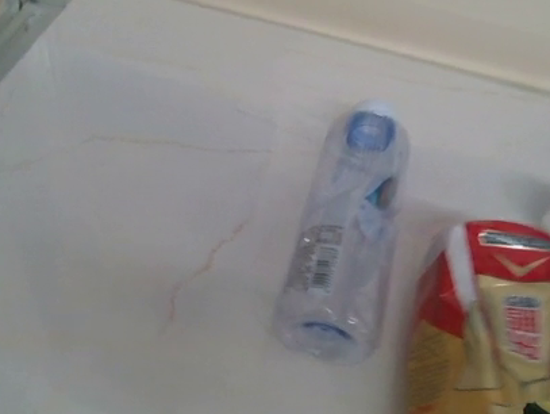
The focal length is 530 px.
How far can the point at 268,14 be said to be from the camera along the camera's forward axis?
498 mm

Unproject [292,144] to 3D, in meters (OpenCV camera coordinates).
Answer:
(0.012, -0.045, 0.389)

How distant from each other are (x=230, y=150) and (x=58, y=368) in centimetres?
18.4

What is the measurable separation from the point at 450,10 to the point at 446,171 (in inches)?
6.35

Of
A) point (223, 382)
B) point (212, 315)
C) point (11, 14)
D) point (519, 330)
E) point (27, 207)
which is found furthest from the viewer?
point (11, 14)

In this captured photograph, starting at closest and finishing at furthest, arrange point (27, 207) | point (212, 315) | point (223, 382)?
point (223, 382), point (212, 315), point (27, 207)

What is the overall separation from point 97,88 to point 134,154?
0.240 feet

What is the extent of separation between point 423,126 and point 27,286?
30.7 cm

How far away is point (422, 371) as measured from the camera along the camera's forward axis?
26.5 centimetres

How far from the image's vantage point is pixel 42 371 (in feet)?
0.851

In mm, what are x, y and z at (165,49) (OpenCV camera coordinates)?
(-89, -128, 434)

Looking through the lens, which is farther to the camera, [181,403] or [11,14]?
[11,14]

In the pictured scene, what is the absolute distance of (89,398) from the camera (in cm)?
25.5

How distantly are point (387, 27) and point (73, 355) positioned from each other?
0.385 meters

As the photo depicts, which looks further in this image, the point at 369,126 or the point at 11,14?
the point at 11,14

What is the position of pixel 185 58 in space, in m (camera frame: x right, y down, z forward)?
(-0.072, -0.119, 0.430)

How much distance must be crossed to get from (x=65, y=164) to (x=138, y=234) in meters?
0.075

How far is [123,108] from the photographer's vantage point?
0.384 meters

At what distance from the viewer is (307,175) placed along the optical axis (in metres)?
0.373

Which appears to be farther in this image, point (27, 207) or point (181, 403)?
point (27, 207)

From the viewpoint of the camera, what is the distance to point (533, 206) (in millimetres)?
388

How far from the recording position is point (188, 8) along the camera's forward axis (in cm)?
47.4

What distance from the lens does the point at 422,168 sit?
39.4cm
